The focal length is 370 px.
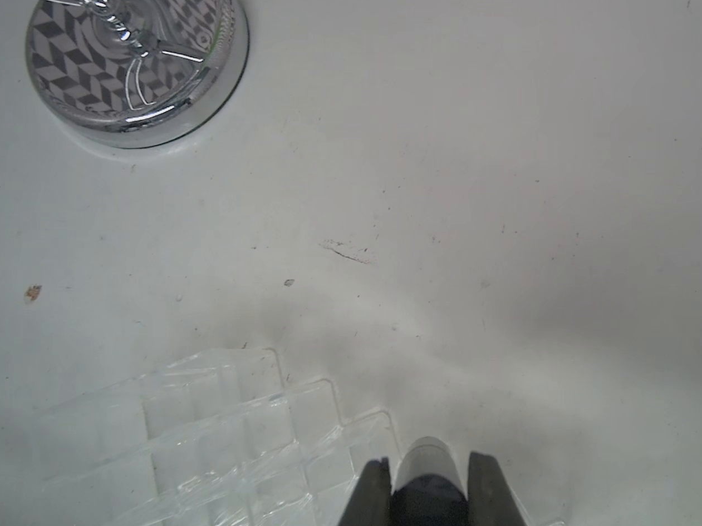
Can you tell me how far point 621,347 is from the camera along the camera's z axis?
0.690 feet

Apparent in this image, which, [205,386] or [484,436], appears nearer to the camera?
[484,436]

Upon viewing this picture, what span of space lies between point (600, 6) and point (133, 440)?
1.418 feet

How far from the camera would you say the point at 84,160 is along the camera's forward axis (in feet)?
0.99

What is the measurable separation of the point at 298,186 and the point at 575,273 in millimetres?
195

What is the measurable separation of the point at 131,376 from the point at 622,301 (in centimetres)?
31.4

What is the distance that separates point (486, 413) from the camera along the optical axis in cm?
21.6

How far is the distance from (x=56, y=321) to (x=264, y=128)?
181mm

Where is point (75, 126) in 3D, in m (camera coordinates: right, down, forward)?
(-0.189, -0.089, 0.294)

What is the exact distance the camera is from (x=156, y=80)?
287 millimetres

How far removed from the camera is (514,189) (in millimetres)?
243

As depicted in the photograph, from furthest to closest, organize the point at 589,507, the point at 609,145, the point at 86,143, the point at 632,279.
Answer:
the point at 86,143, the point at 609,145, the point at 632,279, the point at 589,507

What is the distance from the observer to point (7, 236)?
29.6 centimetres

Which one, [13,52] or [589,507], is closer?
[589,507]

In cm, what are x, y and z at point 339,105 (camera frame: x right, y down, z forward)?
(-0.5, -10.8, 27.7)

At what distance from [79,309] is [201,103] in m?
0.15

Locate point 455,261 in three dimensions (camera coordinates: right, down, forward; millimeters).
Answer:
(71, -1, 239)

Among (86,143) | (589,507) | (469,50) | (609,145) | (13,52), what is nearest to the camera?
(589,507)

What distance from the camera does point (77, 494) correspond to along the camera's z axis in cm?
24.8

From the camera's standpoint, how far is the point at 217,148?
0.936 feet

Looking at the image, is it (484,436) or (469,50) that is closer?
(484,436)

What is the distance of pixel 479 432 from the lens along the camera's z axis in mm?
215

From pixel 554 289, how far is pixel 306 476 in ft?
0.61
